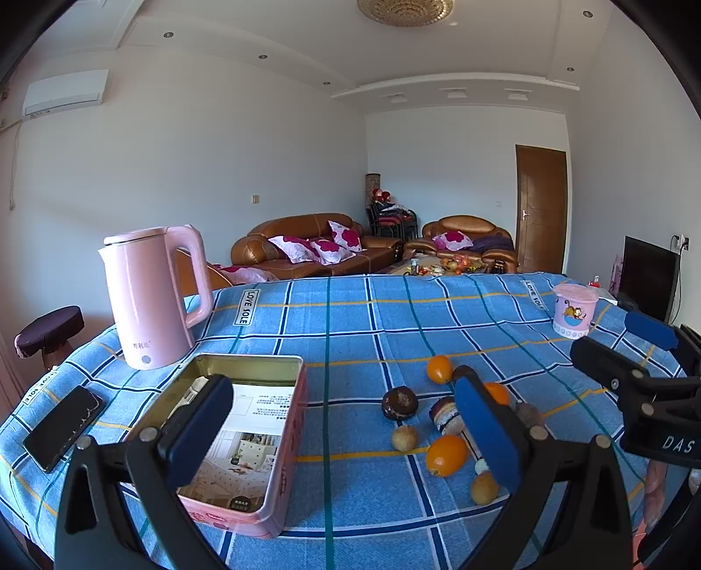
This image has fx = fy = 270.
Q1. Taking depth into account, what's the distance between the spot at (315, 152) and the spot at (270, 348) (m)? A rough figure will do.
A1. 3.6 m.

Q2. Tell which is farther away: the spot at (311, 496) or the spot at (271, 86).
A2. The spot at (271, 86).

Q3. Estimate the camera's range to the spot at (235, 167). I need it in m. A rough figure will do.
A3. 2.4 m.

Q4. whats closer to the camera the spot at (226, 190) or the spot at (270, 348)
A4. The spot at (270, 348).

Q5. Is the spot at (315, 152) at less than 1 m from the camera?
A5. Nope.

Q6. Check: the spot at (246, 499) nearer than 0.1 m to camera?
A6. Nope.

